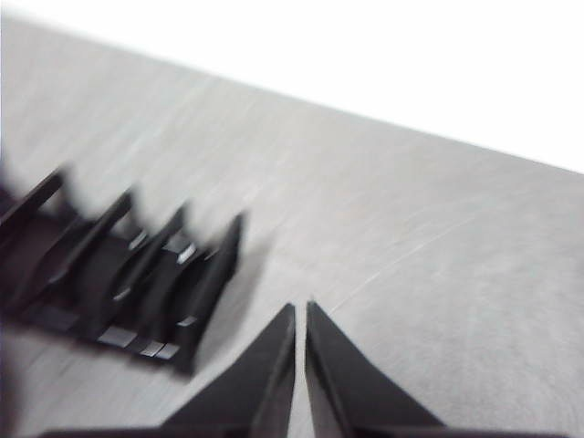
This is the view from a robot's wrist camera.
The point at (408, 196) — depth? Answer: around 55.3 cm
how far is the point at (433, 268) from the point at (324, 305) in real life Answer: around 14.5 cm
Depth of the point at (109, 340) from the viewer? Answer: around 31.3 cm
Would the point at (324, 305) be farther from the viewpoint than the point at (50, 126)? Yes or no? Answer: no
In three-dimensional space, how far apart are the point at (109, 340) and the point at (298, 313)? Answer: around 16.1 cm
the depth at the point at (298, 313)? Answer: around 38.7 cm
